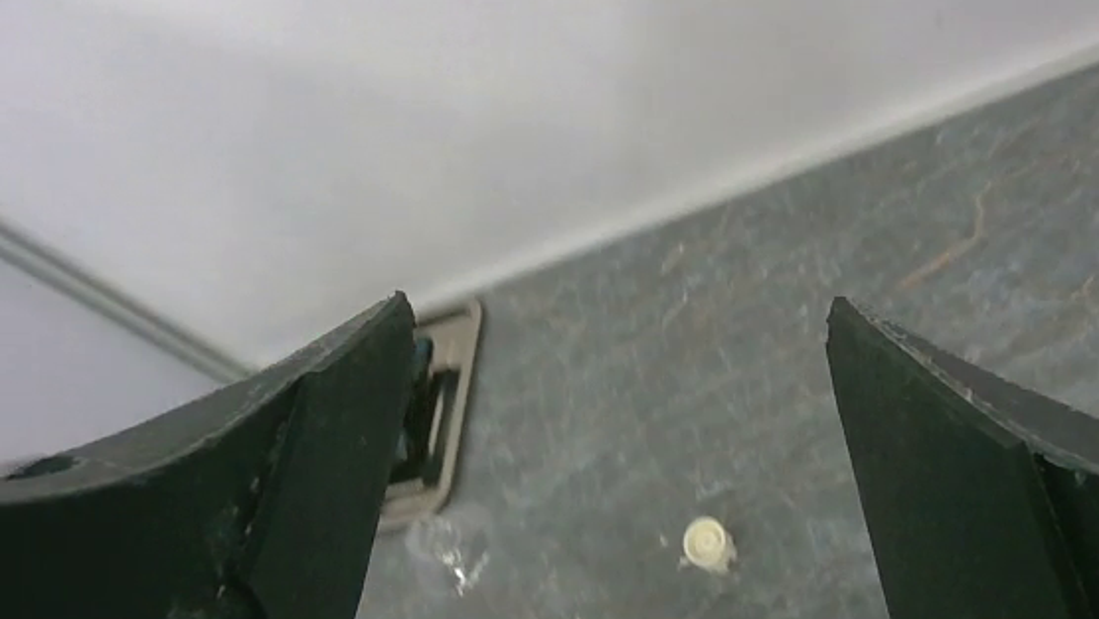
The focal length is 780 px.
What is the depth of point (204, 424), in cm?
8.7
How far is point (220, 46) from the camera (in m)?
0.700
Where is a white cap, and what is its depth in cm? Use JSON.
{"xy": [708, 546], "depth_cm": 55.4}
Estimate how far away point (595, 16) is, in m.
0.683
